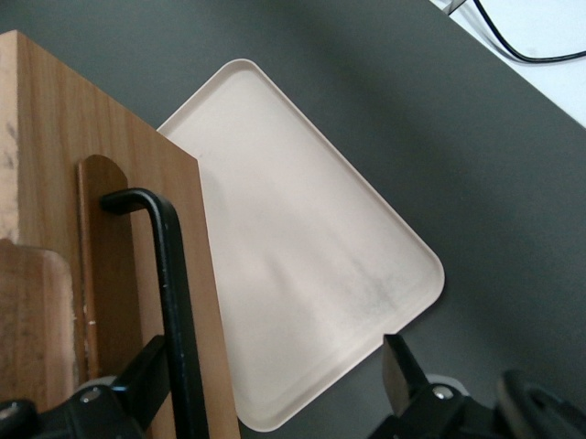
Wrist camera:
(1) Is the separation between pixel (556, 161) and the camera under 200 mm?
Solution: no
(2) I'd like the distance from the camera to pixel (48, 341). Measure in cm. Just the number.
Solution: 12.5
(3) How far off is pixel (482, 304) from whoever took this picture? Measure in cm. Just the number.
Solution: 34.3
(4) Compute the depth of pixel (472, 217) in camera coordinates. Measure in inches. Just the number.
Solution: 14.1
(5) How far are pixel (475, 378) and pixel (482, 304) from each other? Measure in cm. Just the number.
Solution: 7.0
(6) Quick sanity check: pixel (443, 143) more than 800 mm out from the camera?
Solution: no
